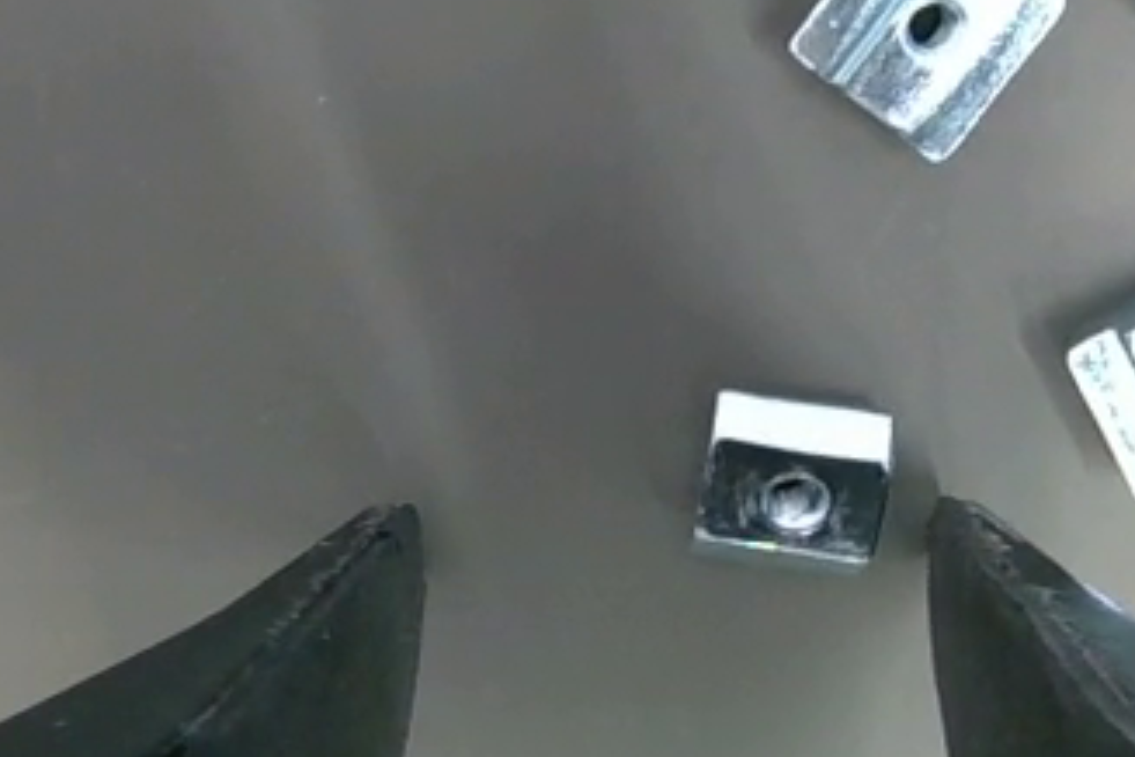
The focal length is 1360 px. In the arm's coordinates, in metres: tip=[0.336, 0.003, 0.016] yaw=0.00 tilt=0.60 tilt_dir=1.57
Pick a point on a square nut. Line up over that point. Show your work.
Square nut: at (796, 484)
Spot straight below the gripper: (672, 532)
Error right in the picture ≈ 0.013 m
Error up in the picture ≈ 0.007 m
Picture right, in the arm's axes = (cos(yaw), sin(yaw)) = (cos(0.00), sin(0.00)) = (1.000, 0.000)
Picture up, in the arm's axes = (-sin(yaw), cos(yaw)) = (0.000, 1.000)
Move = error right × picture right + error up × picture up = 0.013 × (1.000, 0.000) + 0.007 × (0.000, 1.000) = (0.013, 0.007) m
Goal = tip + move = (0.336, 0.003) + (0.013, 0.007) = (0.349, 0.010) m
Distance to move = √(0.013² + 0.007²) = 0.015 m
Lined up to begin with (within 0.02 m)? 0.015 < 0.02, so yes
